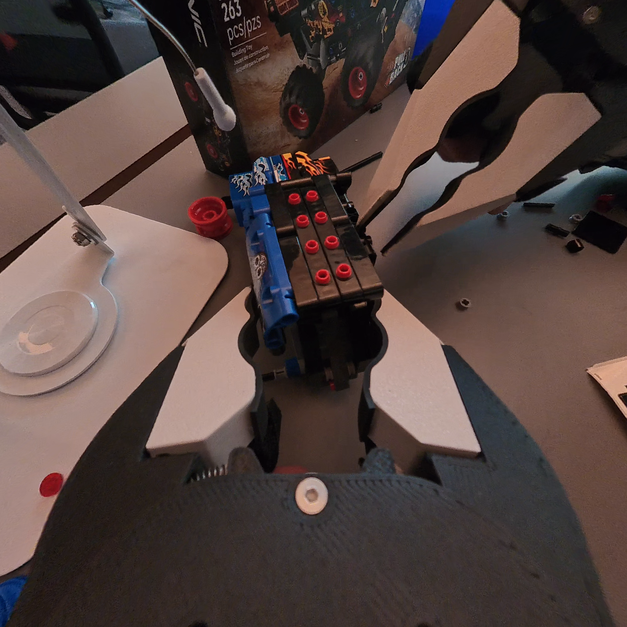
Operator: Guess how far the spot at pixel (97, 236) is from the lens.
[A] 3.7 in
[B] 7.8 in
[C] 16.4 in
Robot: B
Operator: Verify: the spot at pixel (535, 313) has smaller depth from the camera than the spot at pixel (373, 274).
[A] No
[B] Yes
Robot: A
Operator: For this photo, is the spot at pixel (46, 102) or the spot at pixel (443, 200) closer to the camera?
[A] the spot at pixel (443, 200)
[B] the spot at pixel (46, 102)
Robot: A
